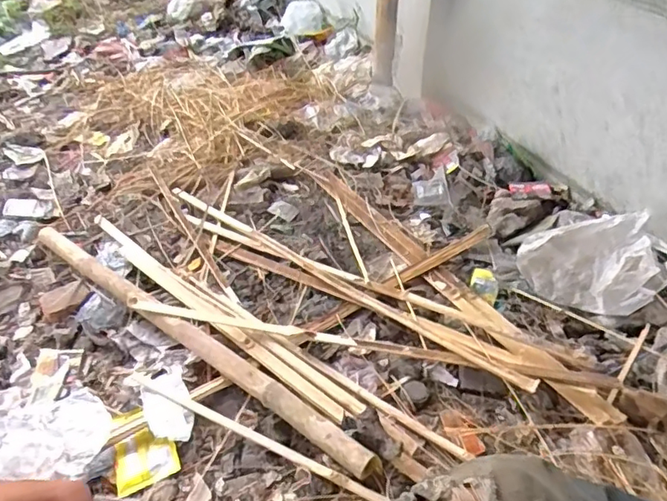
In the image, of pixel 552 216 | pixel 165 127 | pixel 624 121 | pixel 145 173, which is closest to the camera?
pixel 624 121

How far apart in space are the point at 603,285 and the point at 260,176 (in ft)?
2.561

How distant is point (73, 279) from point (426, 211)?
80.3 cm

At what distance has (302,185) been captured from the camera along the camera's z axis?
134.8 centimetres

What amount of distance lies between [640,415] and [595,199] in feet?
1.547

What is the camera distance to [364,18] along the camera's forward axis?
5.884ft

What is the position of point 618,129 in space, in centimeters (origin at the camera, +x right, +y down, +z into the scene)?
(55.7, -23.8, 111.0)

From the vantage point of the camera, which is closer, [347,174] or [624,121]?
[624,121]

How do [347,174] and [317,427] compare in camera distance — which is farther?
[347,174]

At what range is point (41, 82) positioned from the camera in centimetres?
173.1

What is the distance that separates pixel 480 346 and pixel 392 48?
1066 mm

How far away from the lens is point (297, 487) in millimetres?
805

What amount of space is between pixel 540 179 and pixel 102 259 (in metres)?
1.020

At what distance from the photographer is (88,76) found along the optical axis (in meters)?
1.788

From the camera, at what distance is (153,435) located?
87.0 centimetres

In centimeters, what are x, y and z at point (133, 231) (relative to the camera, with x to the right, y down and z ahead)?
(-47.6, -4.4, 126.7)

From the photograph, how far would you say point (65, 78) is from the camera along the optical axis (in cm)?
171.6

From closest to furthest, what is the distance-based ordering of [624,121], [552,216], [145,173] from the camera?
1. [624,121]
2. [552,216]
3. [145,173]

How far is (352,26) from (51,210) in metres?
1.163

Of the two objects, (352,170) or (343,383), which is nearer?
(343,383)

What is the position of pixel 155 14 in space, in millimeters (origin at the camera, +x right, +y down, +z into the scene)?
(-680, -900, 2054)

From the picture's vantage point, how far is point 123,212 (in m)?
1.289

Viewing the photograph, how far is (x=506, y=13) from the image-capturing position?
134.2 cm
